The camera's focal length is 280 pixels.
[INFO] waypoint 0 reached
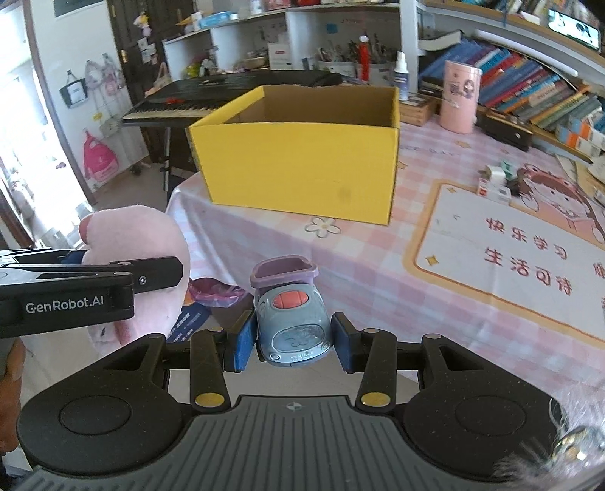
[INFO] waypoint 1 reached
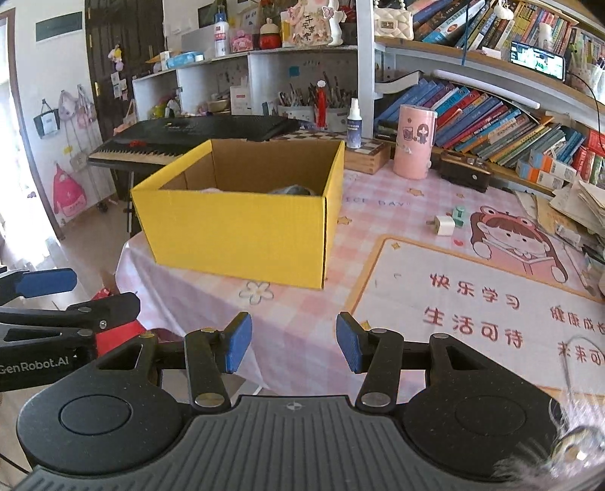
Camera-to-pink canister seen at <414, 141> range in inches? 20.7 in
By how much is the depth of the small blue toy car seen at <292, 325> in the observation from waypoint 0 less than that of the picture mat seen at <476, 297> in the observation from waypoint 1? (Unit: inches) 7.0 in
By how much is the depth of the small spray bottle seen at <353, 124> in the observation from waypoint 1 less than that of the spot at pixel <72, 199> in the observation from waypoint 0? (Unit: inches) 56.0 in
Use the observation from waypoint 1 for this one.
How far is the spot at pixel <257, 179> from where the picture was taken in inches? 19.0 in
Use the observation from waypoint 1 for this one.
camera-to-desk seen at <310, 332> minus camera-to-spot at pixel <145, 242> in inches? -5.5 in
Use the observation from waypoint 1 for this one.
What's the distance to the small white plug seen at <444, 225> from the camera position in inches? 15.2 in
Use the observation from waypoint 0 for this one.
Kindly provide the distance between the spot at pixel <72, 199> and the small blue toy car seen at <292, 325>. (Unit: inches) 110.2 in
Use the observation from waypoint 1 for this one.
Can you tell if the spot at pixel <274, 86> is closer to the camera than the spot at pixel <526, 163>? no
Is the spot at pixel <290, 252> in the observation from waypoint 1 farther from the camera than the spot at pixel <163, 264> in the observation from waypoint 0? yes
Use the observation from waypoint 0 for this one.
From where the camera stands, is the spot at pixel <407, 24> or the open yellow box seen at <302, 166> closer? the open yellow box seen at <302, 166>
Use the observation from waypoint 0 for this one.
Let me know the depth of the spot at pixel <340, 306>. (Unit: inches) 13.2 in
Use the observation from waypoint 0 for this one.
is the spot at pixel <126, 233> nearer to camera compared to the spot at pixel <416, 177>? yes
